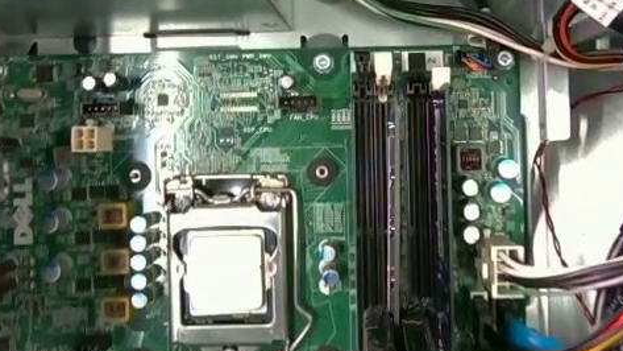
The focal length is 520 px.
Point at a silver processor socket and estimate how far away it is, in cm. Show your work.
Location: (225, 268)
Opposite edges: (231, 176), (231, 345)
Size in the image = 345 - 176 = 169 px
True size ≈ 6.6 cm
Depth = focal length · true size / size in the image = 520 · 6.6 / 169 = 20.3 cm
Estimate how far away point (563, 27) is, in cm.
18.4
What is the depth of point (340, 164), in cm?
20.9
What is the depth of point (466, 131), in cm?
20.8
